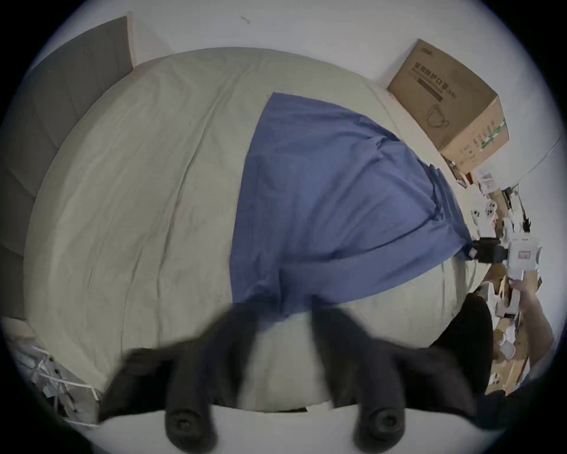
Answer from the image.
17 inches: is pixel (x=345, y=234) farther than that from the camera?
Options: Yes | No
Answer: No
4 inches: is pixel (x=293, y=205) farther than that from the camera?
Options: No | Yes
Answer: Yes
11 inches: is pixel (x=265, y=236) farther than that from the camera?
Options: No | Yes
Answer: No
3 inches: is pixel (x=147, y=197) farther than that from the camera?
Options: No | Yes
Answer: Yes
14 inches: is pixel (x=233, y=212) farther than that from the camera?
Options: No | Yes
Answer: No
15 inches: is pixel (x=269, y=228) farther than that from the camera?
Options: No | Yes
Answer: No
